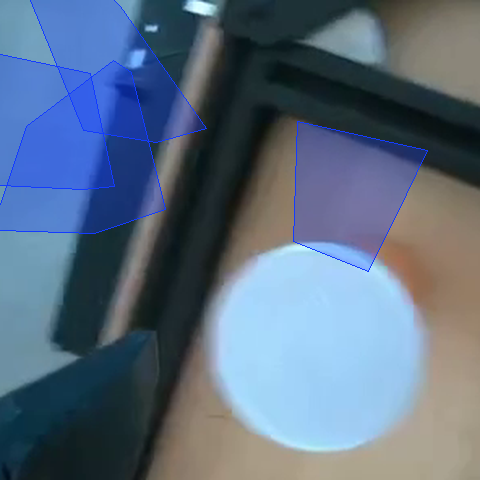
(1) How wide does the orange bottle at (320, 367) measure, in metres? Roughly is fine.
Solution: 0.05 meters.
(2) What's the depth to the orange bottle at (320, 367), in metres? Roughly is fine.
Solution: 0.11 meters.
